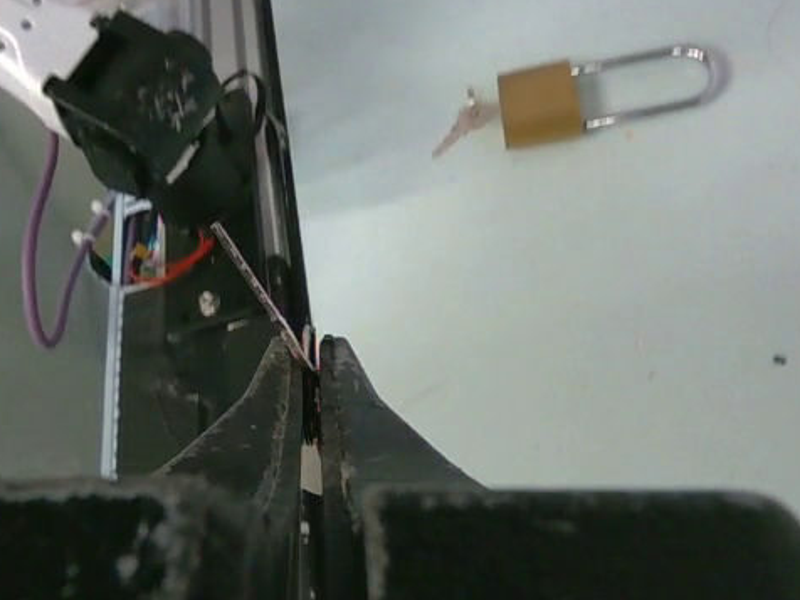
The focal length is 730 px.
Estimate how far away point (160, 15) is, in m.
0.66
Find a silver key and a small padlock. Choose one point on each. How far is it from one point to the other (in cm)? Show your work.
Silver key: pixel (476, 116), depth ≈ 47.1 cm
Small padlock: pixel (540, 105), depth ≈ 43.9 cm
Difference in the image plane ≈ 3.2 cm
Depth difference = 47.1 - 43.9 = 3.2 cm
Distance = sqrt(difference in the image plane^2 + depth difference^2) = sqrt(3.2^2 + 3.2^2) = 4.5 cm
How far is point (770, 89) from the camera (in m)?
0.41
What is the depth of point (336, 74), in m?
0.54
